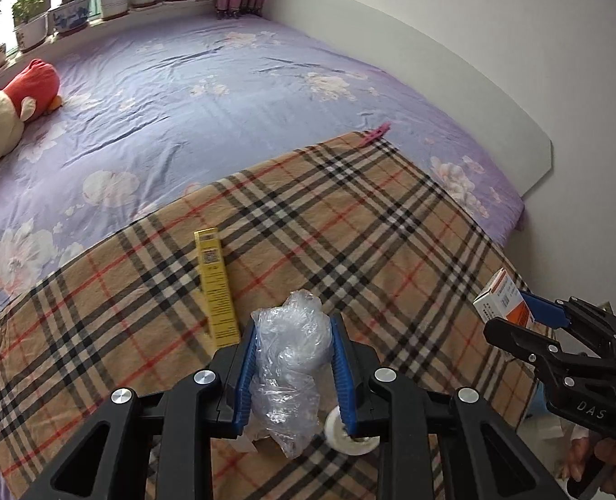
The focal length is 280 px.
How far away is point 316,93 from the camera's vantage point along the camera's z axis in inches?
35.10

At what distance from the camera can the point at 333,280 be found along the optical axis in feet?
0.73

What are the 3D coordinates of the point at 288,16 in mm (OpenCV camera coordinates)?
(-94, -1371, 1207)

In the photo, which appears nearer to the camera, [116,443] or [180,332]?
[116,443]

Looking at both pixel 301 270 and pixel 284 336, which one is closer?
pixel 284 336

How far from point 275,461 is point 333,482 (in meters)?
0.04

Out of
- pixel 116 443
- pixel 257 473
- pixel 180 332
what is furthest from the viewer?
pixel 180 332

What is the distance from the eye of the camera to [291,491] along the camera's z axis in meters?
0.13

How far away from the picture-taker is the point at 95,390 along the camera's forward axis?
133mm

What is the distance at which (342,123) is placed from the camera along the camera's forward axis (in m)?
0.82

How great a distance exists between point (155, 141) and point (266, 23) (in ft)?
4.15

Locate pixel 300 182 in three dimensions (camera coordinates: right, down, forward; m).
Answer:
(-0.007, -0.068, 0.276)

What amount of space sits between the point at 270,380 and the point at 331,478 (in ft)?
0.39

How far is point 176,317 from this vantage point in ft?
0.59

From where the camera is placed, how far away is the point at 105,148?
55.4 centimetres

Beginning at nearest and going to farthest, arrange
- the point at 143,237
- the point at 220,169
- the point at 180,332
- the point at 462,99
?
the point at 180,332
the point at 143,237
the point at 220,169
the point at 462,99

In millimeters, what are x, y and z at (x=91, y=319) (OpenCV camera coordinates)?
(-163, 52, 159)

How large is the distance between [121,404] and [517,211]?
1.15 m

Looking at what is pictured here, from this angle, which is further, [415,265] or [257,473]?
[415,265]

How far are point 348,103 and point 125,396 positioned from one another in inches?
40.50

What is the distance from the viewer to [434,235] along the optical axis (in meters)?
0.28

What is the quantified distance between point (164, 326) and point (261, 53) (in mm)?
1273

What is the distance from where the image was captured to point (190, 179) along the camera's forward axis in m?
0.57
